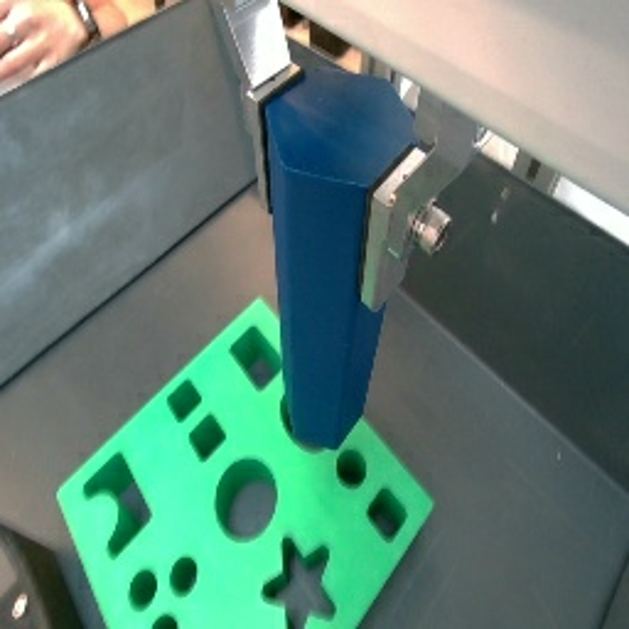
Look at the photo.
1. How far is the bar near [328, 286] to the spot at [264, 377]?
298 mm
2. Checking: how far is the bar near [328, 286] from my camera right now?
140 mm
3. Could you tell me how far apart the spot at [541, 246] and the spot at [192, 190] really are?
427 mm
